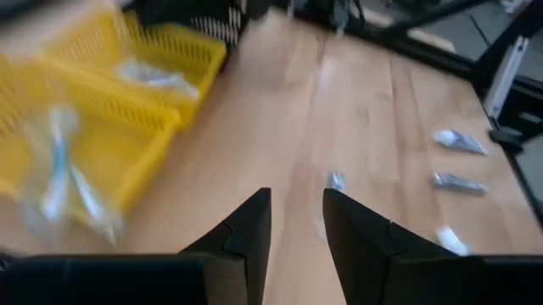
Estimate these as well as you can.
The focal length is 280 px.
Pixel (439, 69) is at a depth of 23.0 inches.
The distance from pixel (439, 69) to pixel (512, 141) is 8.2 inches.
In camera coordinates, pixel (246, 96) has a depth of 14.6 inches.
